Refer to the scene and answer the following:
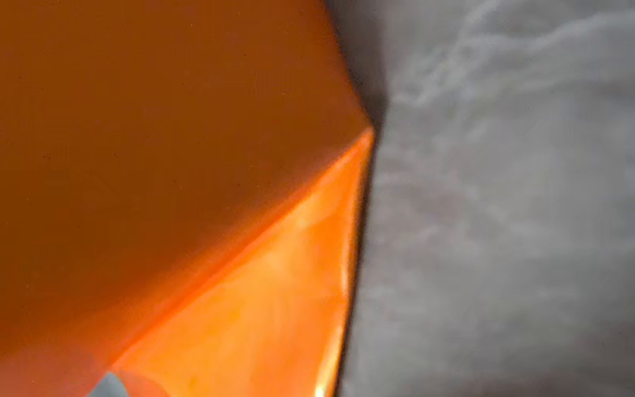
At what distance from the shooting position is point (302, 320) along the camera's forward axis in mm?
78

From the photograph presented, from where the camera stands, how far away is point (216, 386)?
96 millimetres

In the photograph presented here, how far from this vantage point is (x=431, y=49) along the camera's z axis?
59 mm

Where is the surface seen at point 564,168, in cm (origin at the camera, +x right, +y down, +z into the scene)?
(2.3, -0.2, 5.3)

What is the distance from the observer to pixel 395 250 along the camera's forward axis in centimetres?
6.8

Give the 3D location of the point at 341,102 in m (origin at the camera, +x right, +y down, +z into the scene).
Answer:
(0.002, -0.010, 0.062)

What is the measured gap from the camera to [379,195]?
6.8 cm

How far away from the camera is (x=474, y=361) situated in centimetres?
6.3

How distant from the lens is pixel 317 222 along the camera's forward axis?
7.0 cm

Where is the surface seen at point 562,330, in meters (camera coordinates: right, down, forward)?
(0.025, 0.013, 0.055)

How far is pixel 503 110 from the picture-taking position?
0.06 meters

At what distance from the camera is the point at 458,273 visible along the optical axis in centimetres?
6.2
